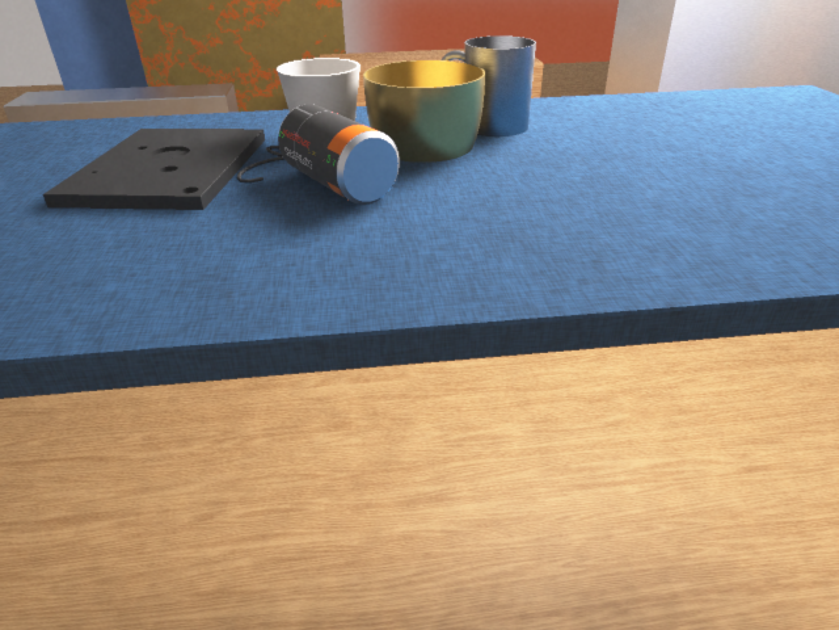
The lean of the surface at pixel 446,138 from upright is 10 deg.
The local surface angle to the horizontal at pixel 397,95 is 90 deg.
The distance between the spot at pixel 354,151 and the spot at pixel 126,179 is 23.6 cm.
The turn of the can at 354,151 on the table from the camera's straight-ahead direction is 36 deg.
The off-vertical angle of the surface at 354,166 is 0 deg.
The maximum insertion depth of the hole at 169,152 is 0.5 cm.
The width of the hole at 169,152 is 4.1 cm.
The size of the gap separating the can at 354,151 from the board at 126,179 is 5.4 cm.
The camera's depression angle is 34 deg.
